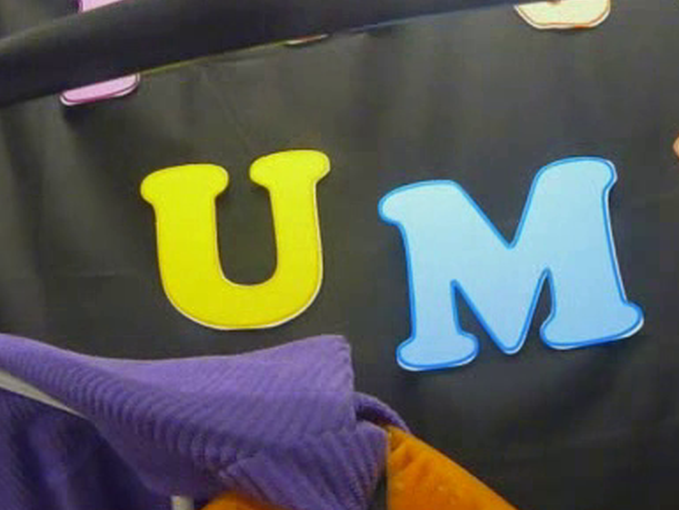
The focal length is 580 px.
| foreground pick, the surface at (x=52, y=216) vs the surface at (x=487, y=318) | surface at (x=487, y=318) |
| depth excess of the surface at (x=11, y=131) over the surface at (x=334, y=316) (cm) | 13.1 |
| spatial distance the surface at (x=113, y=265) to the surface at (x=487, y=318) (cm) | 63.3 |
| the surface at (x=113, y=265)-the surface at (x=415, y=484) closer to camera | surface at (x=415, y=484) |
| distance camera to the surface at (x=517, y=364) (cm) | 79.4 |
